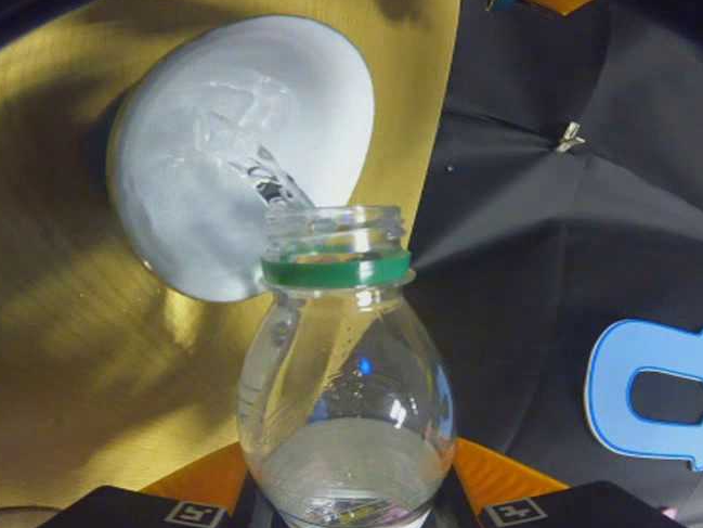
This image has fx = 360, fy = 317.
**Question:** Give me the range from the camera to the bottle at pixel (343,384). Tell me briefly.
**Answer:** 8.4 centimetres or so.

**Question:** Camera-to-spot at pixel (450,213) range? Tell me briefly.
**Answer:** Its depth is about 68.9 centimetres.

**Question:** what is distance between the bottle at pixel (343,384) and the spot at pixel (332,237)
Tell me briefly.
**Answer:** Looks like 4.1 centimetres.

**Question:** What's the depth to the spot at pixel (332,237)? Tell me briefly.
**Answer:** It's about 8.5 centimetres away.

**Question:** The spot at pixel (92,507) is how far from the camera? Tell me briefly.
**Answer:** 5.2 centimetres or so.

**Question:** Next, the distance between the spot at pixel (379,332) and the spot at pixel (92,507). Tell me briefly.
**Answer:** About 9.8 centimetres apart.

**Question:** i need the depth for the spot at pixel (379,332)
Tell me briefly.
**Answer:** Depth: 8.7 centimetres.

